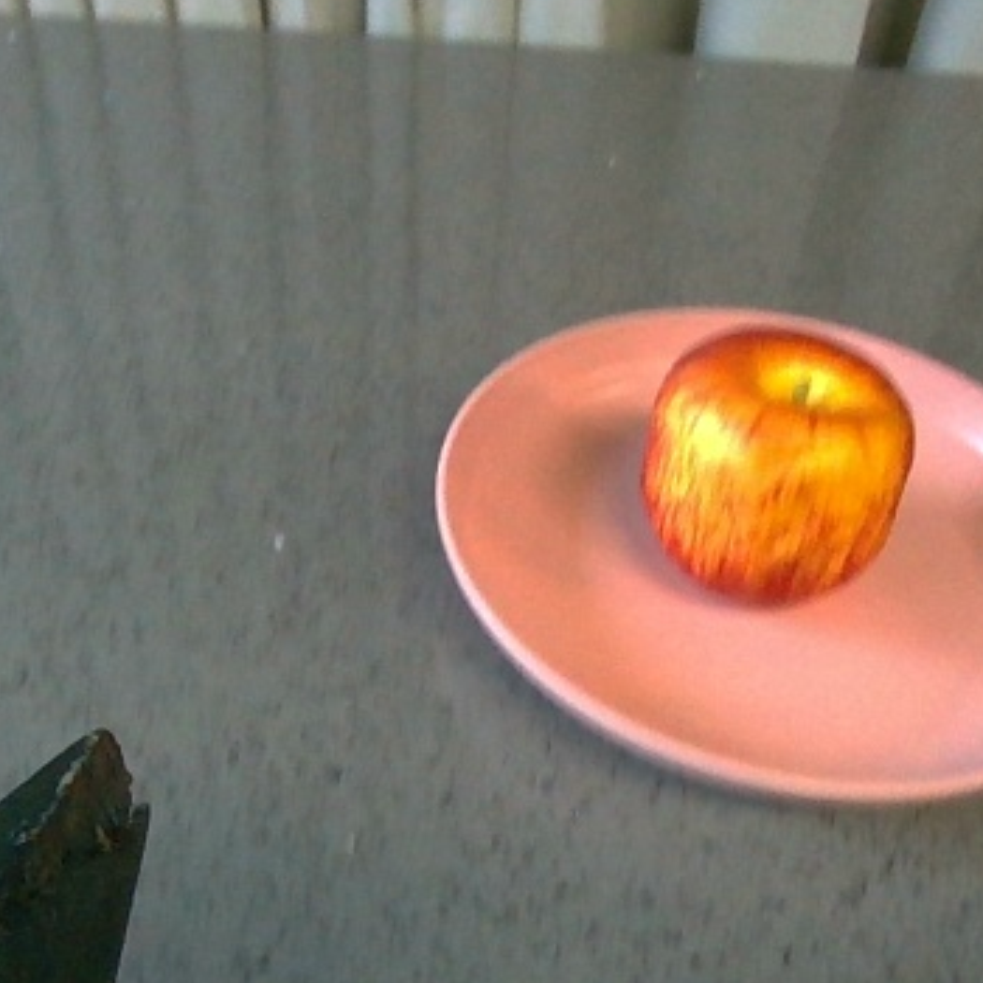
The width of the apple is 2.6 inches.
